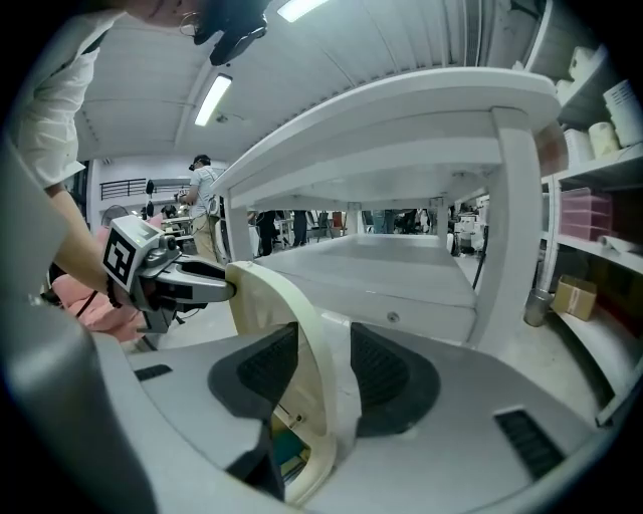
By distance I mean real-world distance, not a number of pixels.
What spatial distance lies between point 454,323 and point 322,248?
410mm

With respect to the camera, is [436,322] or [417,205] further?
[417,205]

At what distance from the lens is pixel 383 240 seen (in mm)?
596

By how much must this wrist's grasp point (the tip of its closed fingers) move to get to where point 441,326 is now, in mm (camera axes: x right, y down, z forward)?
(146, 38, 38)

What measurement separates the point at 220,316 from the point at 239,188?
1237mm

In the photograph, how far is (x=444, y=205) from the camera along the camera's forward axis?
57.8 cm

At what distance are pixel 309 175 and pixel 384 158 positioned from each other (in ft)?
0.305

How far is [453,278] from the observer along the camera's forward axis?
191 millimetres

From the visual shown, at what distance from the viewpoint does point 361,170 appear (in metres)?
0.145

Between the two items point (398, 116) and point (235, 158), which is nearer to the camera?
point (398, 116)

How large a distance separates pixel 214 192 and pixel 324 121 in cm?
34.7

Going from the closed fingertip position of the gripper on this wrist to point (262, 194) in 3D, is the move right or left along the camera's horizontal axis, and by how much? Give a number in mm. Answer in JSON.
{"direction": "left", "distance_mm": 102}

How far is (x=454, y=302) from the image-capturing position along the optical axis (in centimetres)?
13.9

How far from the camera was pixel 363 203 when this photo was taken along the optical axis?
85.1cm

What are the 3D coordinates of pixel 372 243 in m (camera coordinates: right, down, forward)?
(0.171, -0.027, 0.541)

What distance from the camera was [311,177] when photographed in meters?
0.180

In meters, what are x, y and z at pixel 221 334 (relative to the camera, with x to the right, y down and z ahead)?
(-0.718, 0.583, 0.852)

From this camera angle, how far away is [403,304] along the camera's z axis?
6.70 inches

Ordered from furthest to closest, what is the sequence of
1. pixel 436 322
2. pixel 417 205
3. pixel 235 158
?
pixel 235 158, pixel 417 205, pixel 436 322

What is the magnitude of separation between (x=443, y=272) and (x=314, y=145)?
0.906ft

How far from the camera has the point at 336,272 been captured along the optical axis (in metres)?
0.262

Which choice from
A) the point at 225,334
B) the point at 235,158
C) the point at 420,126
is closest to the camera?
the point at 420,126

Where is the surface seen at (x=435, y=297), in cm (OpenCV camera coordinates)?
(13.2, 5.6, 15.5)

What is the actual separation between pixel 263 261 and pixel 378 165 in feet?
1.132

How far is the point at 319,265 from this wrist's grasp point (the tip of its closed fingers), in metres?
0.205

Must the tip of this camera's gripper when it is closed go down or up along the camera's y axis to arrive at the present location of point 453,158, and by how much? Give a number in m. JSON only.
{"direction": "up", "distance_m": 0.132}

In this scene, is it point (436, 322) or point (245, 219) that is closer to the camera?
point (436, 322)
